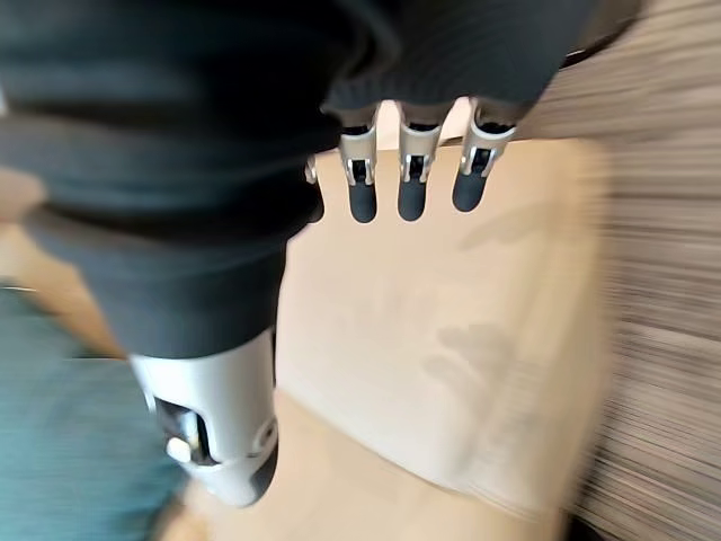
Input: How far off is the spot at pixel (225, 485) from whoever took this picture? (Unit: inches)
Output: 2.9 in
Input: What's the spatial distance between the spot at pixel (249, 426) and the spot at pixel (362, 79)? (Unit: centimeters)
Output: 7.4 cm
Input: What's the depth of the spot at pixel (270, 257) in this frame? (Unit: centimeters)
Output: 6.4 cm
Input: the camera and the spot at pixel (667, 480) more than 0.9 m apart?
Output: no
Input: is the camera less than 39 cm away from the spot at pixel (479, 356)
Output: yes
